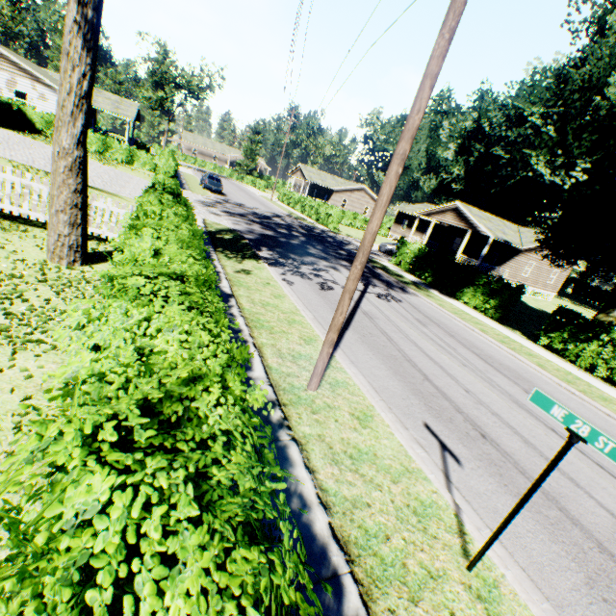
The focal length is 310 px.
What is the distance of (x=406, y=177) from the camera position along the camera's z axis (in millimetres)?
78625

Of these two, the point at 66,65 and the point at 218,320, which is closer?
the point at 218,320

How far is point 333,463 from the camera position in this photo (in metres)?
4.46

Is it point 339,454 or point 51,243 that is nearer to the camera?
point 339,454

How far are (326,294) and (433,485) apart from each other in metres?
8.29

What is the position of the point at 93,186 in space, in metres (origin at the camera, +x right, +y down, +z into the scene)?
(-10.86, -6.18, 15.62)

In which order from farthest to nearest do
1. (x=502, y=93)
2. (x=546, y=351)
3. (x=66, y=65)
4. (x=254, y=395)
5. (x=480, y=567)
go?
1. (x=546, y=351)
2. (x=502, y=93)
3. (x=66, y=65)
4. (x=480, y=567)
5. (x=254, y=395)

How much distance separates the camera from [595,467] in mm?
6676

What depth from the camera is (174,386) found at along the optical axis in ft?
7.22

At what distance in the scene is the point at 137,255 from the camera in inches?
164

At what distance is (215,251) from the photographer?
40.9 feet

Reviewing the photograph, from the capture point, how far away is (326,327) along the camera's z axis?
361 inches

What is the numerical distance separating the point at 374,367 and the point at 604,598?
493cm

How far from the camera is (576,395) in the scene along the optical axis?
10.4m

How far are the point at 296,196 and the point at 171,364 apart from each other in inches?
1665

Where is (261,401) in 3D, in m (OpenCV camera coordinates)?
(-0.37, 0.74, 2.42)

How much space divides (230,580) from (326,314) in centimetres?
906

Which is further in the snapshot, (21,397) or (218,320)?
(21,397)

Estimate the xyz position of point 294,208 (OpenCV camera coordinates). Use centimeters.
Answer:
(-193, -1381, 4269)

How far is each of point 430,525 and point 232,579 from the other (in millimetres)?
3824

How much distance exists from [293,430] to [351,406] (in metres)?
1.47

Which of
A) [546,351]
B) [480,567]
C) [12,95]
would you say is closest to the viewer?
[480,567]

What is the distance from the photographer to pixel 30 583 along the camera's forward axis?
3.40 feet
